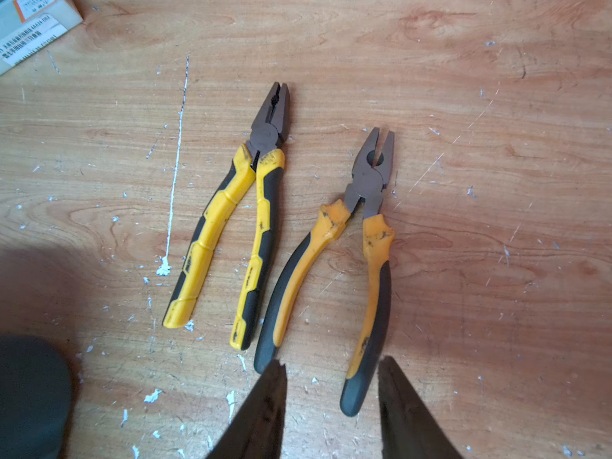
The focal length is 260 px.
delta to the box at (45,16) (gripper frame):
0.268m left, 0.143m up and 0.230m forward
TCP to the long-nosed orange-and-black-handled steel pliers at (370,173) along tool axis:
0.105m
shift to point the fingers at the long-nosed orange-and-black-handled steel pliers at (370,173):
0.025m right and 0.040m up
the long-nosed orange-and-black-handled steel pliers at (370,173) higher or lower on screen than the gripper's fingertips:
higher
